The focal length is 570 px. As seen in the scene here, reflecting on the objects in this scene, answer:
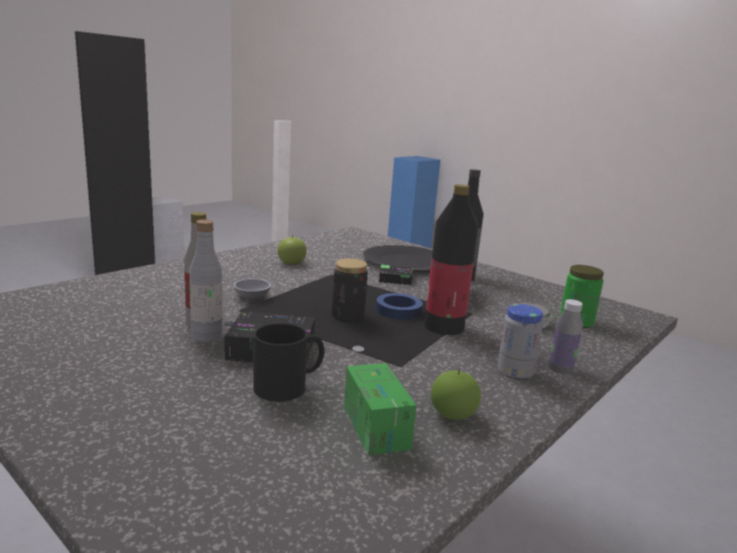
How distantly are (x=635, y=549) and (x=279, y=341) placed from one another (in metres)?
1.461

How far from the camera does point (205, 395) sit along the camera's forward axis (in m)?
0.917

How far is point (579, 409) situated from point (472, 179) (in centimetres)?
73.0

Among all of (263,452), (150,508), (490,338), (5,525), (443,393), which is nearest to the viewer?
(150,508)

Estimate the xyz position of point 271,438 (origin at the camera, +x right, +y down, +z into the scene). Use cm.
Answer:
(-14.0, 23.3, 82.1)

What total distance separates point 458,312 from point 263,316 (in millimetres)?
402

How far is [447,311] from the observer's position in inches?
47.05

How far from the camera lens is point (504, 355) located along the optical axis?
1.045 m

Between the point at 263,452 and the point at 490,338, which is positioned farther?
the point at 490,338

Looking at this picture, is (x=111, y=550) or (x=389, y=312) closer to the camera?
(x=111, y=550)

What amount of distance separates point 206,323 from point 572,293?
80.0 centimetres

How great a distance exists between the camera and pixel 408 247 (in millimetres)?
1812

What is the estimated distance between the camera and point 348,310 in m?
1.224

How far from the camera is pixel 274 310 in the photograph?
127.5cm

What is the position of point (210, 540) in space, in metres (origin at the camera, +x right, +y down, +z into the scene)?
(-0.175, 0.293, 0.632)

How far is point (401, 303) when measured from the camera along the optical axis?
53.47 inches

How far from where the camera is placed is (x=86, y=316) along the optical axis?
3.851 feet
